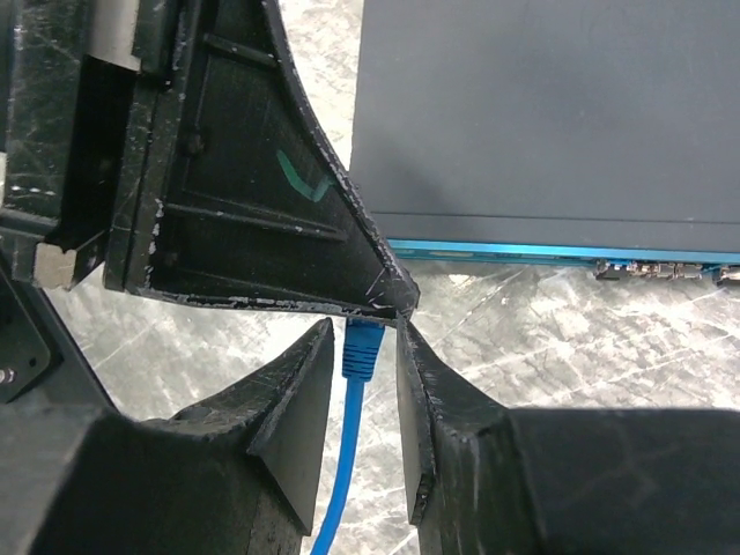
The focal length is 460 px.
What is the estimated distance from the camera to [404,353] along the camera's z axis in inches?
4.51

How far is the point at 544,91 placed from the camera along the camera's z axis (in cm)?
26.4

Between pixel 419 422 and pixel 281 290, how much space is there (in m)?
0.070

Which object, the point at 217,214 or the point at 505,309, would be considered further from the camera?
the point at 505,309

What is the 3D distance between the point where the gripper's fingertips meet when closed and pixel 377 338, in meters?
0.007

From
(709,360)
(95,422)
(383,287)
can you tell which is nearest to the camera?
(95,422)

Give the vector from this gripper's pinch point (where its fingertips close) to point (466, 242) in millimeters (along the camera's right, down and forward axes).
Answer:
(55, -37, 108)

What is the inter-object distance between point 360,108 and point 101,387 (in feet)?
0.882

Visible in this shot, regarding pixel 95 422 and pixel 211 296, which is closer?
pixel 95 422

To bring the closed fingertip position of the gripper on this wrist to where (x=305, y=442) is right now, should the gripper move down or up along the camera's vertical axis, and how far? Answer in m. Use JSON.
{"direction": "down", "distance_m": 0.018}

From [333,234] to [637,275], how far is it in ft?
0.753

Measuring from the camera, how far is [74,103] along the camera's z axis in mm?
84

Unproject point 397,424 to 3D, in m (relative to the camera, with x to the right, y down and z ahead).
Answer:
(0.012, 0.095, 0.289)

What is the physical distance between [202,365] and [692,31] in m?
0.368

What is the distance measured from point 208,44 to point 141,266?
0.174 ft

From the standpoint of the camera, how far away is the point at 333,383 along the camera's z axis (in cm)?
29.9

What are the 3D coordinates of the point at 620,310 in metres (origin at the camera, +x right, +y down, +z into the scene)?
(0.149, 0.022, 0.279)

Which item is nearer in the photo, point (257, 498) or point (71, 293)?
point (257, 498)

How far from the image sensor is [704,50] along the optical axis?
25.3cm

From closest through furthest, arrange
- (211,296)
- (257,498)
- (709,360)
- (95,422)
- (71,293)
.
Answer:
(95,422), (257,498), (211,296), (709,360), (71,293)

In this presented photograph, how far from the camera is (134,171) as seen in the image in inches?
3.90

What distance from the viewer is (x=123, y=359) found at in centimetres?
32.8

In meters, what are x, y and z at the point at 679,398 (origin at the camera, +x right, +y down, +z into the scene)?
(0.178, 0.073, 0.266)

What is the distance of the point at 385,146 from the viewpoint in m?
0.274

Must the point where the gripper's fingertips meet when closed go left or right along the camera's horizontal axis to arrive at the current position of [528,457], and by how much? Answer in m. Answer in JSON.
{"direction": "right", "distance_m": 0.016}

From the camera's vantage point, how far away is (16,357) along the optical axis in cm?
33.2

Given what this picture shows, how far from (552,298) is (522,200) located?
0.071 m
